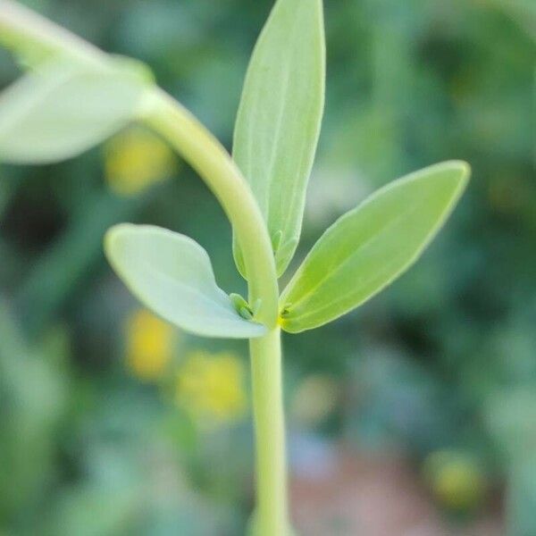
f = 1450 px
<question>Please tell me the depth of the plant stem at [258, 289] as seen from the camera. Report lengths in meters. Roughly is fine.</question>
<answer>0.16</answer>
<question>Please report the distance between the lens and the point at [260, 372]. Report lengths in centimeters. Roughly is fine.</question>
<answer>16</answer>
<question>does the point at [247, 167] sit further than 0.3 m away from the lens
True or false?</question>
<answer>false</answer>
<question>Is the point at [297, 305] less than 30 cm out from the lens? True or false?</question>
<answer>true</answer>
